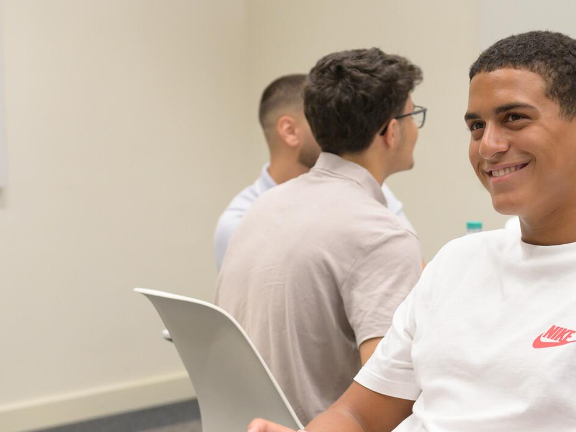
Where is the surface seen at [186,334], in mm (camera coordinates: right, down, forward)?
(-197, 231, 2194)

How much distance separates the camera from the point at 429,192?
551 centimetres

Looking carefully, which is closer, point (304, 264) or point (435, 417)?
point (435, 417)

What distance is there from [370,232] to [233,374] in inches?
15.9

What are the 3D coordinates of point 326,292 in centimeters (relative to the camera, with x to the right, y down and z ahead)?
(8, 16, 229)

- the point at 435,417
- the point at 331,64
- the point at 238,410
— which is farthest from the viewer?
the point at 331,64

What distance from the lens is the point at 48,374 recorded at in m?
5.24

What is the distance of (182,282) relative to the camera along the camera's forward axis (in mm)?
5745

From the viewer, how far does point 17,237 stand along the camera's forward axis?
16.7 feet

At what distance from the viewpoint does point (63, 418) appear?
17.3ft

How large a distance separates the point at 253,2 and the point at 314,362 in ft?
13.2

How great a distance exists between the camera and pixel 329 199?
237cm

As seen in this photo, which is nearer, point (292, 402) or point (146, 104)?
point (292, 402)

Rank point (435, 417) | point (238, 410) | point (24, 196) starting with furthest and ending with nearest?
point (24, 196), point (238, 410), point (435, 417)

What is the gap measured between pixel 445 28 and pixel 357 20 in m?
0.53

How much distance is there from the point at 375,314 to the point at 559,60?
723 mm

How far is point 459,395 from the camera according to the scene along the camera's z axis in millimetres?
1676

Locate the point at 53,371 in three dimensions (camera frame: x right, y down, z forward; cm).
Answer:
(-109, 72, 526)

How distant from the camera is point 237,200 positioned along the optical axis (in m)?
3.65

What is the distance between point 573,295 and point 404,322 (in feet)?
1.10

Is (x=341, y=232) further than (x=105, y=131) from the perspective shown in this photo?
No

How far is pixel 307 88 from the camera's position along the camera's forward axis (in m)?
2.58

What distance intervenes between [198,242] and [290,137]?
238 cm
